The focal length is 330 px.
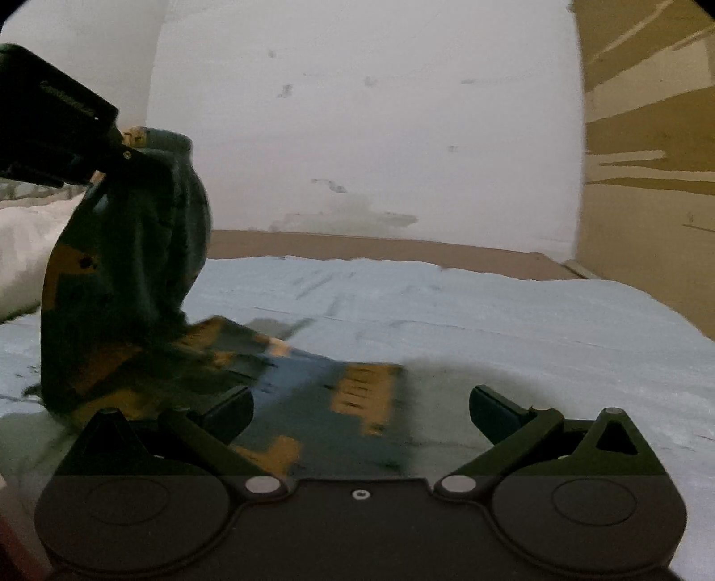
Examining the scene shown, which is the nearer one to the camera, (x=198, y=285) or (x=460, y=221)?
(x=198, y=285)

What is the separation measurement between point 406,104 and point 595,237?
96.4 cm

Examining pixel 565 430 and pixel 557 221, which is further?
pixel 557 221

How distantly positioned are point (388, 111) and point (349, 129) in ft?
0.625

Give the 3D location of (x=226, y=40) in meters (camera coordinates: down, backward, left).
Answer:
(-1.454, -1.268, 0.736)

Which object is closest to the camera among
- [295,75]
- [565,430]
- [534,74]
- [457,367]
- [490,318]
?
[565,430]

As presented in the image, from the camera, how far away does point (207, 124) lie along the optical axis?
1.454 metres

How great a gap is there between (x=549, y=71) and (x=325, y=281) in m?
1.431

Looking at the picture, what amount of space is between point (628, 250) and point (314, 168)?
4.337ft

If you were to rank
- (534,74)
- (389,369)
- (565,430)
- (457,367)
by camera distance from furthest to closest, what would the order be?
(534,74) > (457,367) > (389,369) > (565,430)

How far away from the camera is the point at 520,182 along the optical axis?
1.244m

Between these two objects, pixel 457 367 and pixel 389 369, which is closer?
pixel 389 369

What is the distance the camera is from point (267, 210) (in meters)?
1.545

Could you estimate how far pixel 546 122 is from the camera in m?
1.122

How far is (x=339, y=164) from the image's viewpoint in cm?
139.9

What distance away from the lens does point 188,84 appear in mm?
1391

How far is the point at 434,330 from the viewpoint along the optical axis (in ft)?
1.209

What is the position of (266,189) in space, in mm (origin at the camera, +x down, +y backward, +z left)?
(-578, -1511, 465)

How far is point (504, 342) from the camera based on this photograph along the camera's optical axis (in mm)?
344

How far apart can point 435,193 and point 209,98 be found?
4.287 feet

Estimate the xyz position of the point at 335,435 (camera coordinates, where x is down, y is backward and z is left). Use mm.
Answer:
(78, -194, 16)

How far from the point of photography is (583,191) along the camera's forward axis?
3.807 ft

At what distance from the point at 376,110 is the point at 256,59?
28.12 inches
